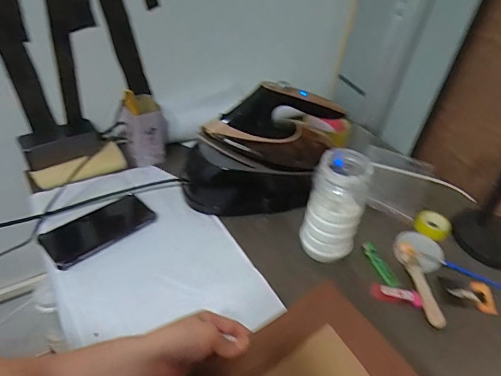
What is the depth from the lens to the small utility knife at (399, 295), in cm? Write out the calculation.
Edge pixels: (370, 289), (421, 300)
True span across the line of sight ≈ 7.5 cm
Span in the image = √((421 - 370)² + (300 - 289)²) = 52 px
Focal length ≈ 400 px
Distance = focal length · true span / span in the image = 400 · 7.5 / 52 = 57.7 cm
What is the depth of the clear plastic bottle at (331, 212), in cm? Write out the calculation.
Edge pixels: (350, 149), (321, 262)
True span across the line of sight ≈ 17.3 cm
Span in the image = √((350 - 321)² + (262 - 149)²) = 117 px
Distance = focal length · true span / span in the image = 400 · 17.3 / 117 = 59.1 cm
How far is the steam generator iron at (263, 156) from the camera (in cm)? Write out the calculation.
Edge pixels: (191, 147), (331, 146)
True span across the line of sight ≈ 22.8 cm
Span in the image = √((331 - 191)² + (147 - 146)²) = 140 px
Distance = focal length · true span / span in the image = 400 · 22.8 / 140 = 65.1 cm
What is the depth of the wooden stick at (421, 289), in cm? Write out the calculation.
Edge pixels: (401, 243), (441, 328)
True span across the line of sight ≈ 13.9 cm
Span in the image = √((441 - 401)² + (328 - 243)²) = 94 px
Distance = focal length · true span / span in the image = 400 · 13.9 / 94 = 59.1 cm
